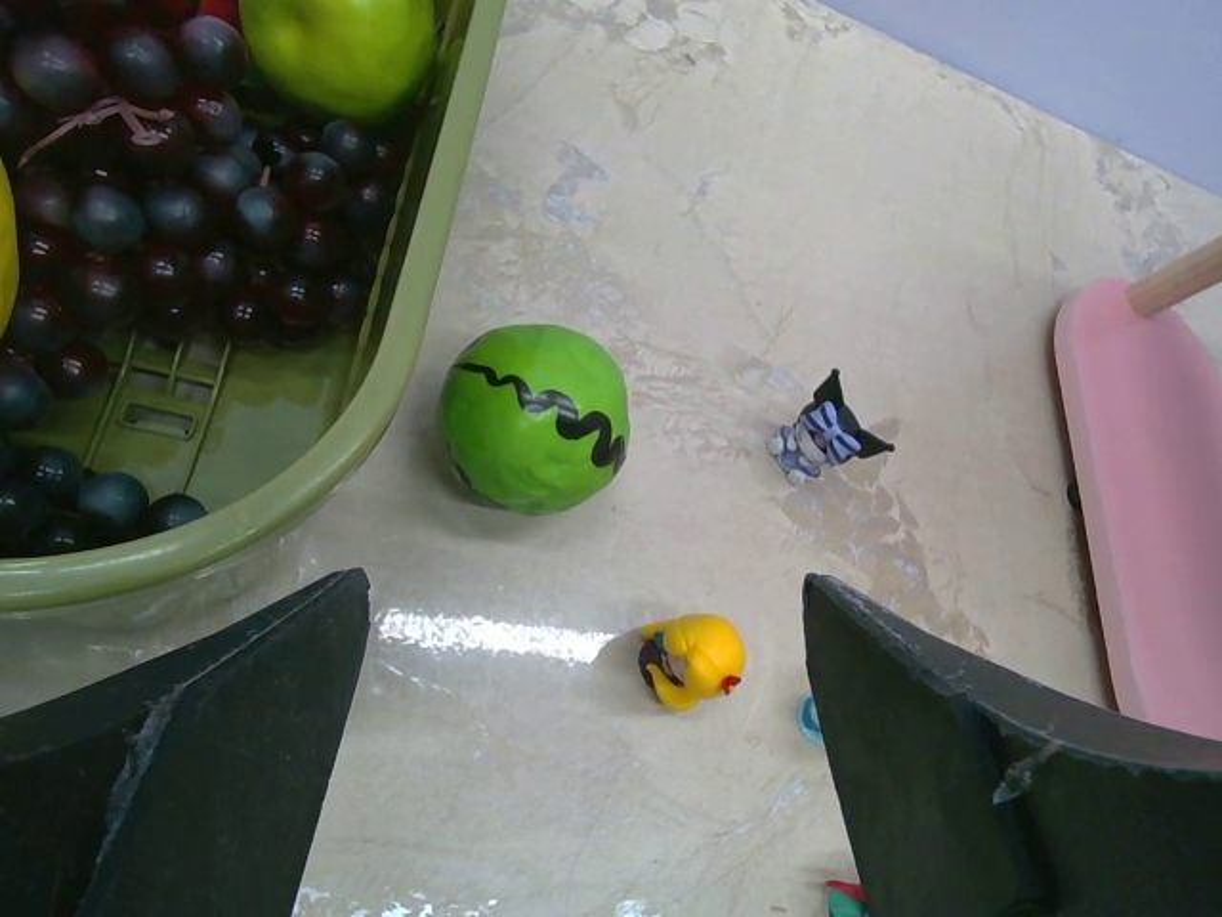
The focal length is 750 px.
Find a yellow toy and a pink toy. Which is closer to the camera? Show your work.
Yellow toy: at (694, 654), depth ~ 30.3 cm
Pink toy: at (1138, 377), depth ~ 54.3 cm
Comparison: 30.3 < 54.3
Answer: yellow toy
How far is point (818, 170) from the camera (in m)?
0.520
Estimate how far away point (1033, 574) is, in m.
0.473
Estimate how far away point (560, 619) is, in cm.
34.0
